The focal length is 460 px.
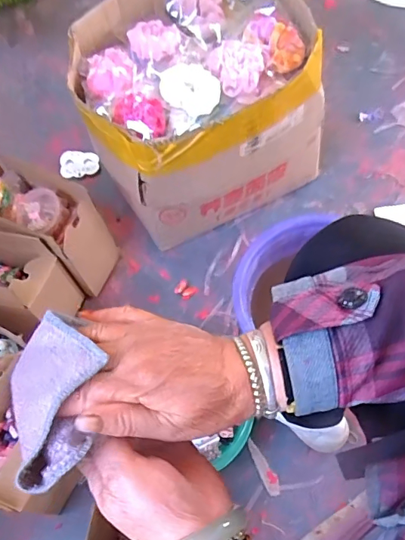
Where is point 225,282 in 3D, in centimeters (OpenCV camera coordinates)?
(4.8, 4.4, 91.8)

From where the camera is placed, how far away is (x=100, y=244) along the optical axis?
3.014 feet

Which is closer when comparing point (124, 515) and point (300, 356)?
point (124, 515)

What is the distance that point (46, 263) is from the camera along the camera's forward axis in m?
0.829

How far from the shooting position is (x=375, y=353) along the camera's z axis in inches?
11.11

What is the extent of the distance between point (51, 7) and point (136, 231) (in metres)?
0.748

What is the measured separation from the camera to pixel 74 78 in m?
0.875

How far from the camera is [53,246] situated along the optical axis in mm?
807

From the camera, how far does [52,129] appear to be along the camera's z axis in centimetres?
122.3

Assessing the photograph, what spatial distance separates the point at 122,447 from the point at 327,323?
14.7cm

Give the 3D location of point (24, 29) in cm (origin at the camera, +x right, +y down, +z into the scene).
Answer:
(-43.5, -55.0, 140.2)

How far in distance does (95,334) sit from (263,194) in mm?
704

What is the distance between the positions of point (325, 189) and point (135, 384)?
0.841m

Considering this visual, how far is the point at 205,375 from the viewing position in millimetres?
280

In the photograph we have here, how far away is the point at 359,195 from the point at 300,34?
1.045 feet

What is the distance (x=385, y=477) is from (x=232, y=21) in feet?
2.733

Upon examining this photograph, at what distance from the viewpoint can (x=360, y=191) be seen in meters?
1.028

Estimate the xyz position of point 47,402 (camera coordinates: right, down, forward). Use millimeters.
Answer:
(-91, 83, 269)

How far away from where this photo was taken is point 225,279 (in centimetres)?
92.1
